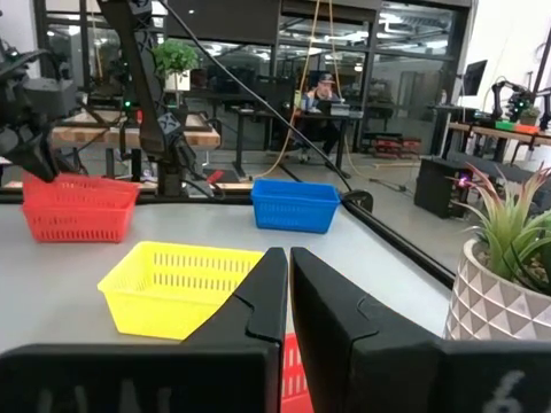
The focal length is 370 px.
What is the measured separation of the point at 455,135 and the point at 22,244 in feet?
12.873

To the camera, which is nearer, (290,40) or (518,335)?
(518,335)

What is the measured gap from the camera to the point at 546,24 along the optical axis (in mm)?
3399

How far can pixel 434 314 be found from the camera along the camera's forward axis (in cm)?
43.8

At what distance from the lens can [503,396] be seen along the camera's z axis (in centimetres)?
3.7

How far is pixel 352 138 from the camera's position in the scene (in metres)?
4.466

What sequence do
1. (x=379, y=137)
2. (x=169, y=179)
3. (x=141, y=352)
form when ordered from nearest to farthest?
(x=141, y=352), (x=169, y=179), (x=379, y=137)

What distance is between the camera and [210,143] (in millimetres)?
1592

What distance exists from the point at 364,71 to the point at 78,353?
177.20 inches

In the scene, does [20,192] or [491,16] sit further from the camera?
[491,16]

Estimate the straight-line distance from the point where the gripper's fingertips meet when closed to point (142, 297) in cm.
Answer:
27.0

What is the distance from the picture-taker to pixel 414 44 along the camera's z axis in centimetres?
422.1

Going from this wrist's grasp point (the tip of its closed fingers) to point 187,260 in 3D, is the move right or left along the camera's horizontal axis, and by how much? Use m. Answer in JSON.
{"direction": "left", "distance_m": 0.109}

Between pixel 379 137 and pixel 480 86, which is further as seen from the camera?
pixel 379 137

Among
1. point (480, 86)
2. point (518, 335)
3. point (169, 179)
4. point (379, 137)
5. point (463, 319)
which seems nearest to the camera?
point (518, 335)

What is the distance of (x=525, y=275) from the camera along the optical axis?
0.881ft

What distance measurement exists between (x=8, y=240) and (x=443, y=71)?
4732 mm

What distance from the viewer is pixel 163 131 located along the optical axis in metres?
0.657

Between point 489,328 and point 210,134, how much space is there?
1.478 metres

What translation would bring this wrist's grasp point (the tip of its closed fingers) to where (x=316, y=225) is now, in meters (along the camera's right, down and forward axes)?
(0.062, 0.014, 0.529)

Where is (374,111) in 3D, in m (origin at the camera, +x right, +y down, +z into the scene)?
(1.150, -1.104, 4.402)

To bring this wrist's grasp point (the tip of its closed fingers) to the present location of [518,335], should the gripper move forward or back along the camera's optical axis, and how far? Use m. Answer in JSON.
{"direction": "forward", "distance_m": 0.147}

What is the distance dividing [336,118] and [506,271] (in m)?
3.546

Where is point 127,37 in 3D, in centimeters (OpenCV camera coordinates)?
(-23.5, -26.9, 58.1)

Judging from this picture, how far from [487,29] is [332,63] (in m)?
1.551

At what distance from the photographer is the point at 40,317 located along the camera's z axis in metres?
0.371

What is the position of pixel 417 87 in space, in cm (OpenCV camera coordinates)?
(163.2, -137.4, 437.5)
